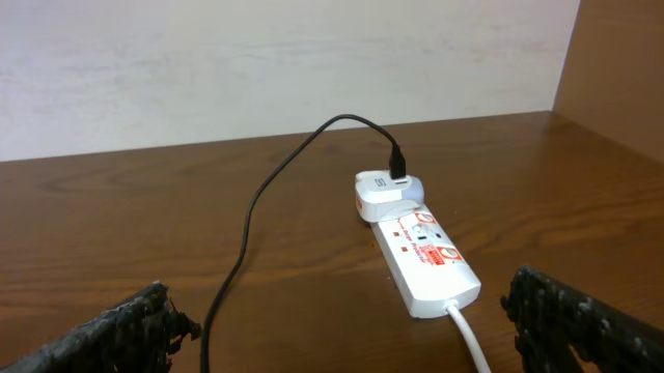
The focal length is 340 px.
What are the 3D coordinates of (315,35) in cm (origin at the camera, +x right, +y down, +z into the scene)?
(-2.1, -24.2, 54.4)

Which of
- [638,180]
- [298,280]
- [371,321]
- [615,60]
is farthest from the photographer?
[615,60]

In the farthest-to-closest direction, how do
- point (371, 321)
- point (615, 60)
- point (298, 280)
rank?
point (615, 60) → point (298, 280) → point (371, 321)

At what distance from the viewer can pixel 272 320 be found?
0.285 meters

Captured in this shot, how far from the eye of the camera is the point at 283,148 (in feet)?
1.888

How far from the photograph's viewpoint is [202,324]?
0.933 ft

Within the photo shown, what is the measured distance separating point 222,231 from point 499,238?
30.9cm

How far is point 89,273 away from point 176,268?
0.296 feet

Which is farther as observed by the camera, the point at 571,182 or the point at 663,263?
the point at 571,182

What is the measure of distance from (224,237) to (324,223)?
115mm

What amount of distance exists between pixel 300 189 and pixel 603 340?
0.412 m

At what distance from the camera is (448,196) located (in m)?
0.436

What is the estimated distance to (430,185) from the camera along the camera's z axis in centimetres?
45.9

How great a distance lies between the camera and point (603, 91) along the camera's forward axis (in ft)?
1.840

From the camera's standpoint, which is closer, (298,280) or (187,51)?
(298,280)

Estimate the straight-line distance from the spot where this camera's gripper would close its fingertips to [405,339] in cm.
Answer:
20.2

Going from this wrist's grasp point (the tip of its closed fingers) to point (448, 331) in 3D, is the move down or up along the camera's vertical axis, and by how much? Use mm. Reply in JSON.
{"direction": "down", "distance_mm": 83}

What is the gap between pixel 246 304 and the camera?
0.301 metres

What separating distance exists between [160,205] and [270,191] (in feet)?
0.473

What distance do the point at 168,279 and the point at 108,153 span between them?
1.214 ft

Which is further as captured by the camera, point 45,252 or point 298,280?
point 45,252

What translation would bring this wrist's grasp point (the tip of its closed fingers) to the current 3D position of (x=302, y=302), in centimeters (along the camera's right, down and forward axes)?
(-2.3, 7.0, 20.6)

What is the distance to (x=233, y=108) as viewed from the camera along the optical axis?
58.4 cm

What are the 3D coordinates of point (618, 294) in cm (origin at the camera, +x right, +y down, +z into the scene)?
(25.7, 9.7, 29.5)

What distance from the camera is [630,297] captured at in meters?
0.292

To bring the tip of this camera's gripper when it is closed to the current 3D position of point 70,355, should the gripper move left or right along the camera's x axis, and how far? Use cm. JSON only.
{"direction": "left", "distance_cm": 4.7}

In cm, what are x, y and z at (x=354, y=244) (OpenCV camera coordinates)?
(2.8, 6.4, 36.4)
